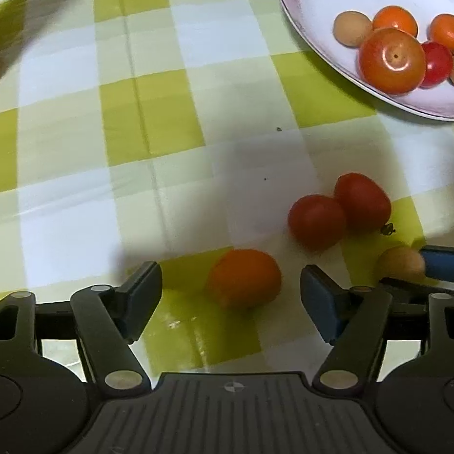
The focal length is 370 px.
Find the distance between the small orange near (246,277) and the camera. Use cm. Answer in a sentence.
Seen from the camera, the small orange near (246,277) lies at a depth of 15.4 centimetres.
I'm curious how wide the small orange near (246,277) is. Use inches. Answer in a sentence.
To grasp the small orange near (246,277), the gripper must open about 1.3 inches.
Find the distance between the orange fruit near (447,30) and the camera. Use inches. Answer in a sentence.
Seen from the camera, the orange fruit near (447,30) lies at a depth of 8.4 inches.
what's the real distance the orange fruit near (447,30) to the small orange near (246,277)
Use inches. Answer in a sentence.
The distance separating the orange fruit near (447,30) and the small orange near (246,277) is roughly 8.7 inches.
